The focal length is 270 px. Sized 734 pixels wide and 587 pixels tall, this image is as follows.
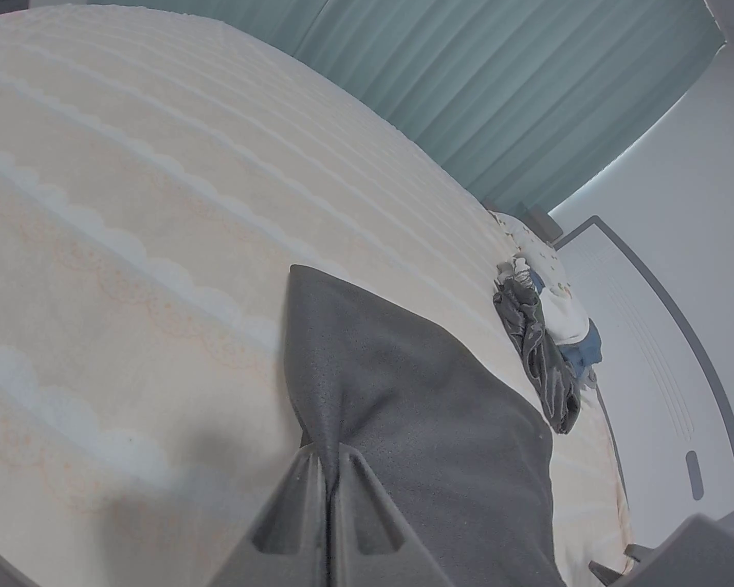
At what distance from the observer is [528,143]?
51.89 inches

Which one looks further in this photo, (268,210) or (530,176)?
(530,176)

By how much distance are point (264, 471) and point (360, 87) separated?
63.11 inches

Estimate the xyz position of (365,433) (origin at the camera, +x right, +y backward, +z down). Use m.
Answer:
(0.001, -0.118, 0.067)

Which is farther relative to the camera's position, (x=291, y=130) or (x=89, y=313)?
(x=291, y=130)

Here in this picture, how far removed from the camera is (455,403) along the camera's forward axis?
0.175m

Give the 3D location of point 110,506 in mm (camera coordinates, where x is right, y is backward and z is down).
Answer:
(-80, -45, 68)

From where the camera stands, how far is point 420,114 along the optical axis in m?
1.288

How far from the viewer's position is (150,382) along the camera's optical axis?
0.079m

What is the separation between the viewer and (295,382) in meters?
0.115

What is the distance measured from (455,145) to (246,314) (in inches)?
63.54

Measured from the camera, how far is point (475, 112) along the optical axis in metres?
1.248

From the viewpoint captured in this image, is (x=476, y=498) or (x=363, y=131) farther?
(x=363, y=131)

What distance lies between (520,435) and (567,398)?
216 mm

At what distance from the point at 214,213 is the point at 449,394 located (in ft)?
0.644

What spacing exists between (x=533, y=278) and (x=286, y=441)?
0.527 metres

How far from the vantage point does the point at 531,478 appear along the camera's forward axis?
0.617 ft

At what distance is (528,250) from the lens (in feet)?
3.326

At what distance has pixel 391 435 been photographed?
0.420 ft

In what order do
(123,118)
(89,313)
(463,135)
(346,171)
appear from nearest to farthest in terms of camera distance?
(89,313), (123,118), (346,171), (463,135)

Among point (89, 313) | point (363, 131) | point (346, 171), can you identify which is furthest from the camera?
point (363, 131)

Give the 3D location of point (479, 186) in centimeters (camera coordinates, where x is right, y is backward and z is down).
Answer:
(69.5, -154.7, -65.3)

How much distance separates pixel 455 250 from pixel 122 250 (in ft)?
1.438
